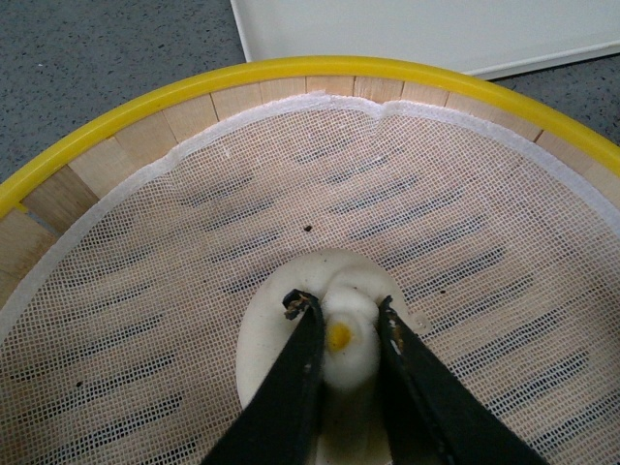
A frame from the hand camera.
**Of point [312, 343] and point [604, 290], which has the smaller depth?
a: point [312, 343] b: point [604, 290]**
a

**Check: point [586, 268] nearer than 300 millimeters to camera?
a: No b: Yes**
b

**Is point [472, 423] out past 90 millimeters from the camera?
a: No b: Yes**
a

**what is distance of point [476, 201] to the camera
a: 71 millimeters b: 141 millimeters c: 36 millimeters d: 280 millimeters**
b

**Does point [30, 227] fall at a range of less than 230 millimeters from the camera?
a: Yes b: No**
a

